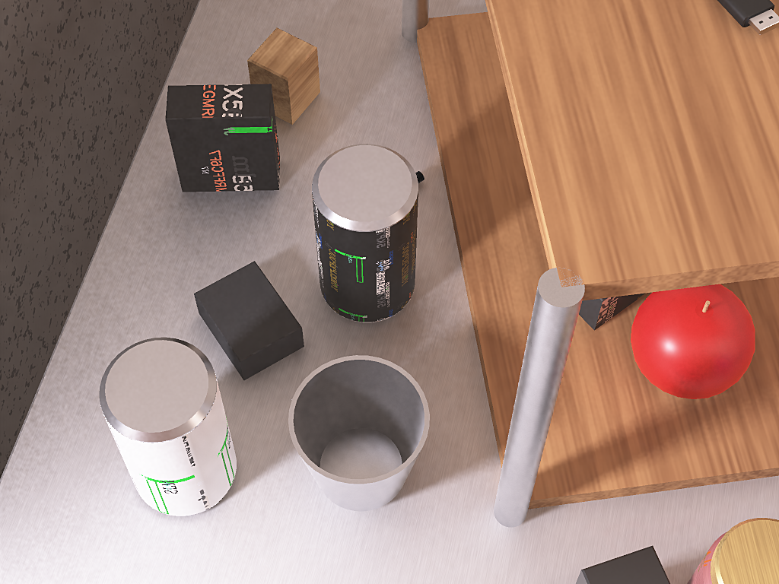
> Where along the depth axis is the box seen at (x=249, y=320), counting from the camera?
About 86 cm.
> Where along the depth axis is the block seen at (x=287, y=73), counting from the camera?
About 93 cm.
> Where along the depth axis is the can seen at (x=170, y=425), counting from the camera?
About 71 cm.
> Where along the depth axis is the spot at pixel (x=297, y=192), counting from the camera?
About 94 cm.
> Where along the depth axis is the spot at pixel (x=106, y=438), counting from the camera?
About 84 cm.
